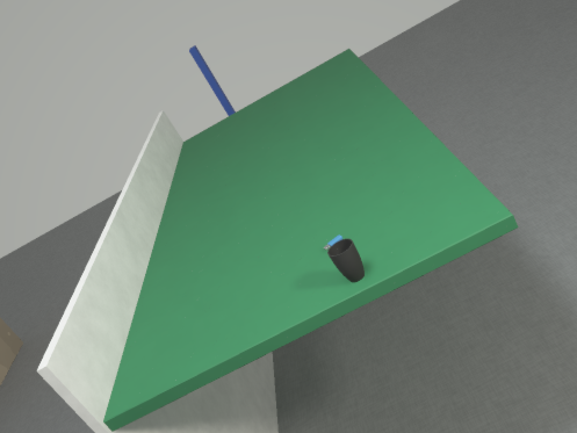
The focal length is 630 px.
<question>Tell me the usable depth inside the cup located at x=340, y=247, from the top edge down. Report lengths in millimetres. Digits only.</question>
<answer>65</answer>
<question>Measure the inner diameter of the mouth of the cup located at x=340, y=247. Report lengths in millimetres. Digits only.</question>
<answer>45</answer>
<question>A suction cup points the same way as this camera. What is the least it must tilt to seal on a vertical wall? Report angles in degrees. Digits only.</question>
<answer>22</answer>
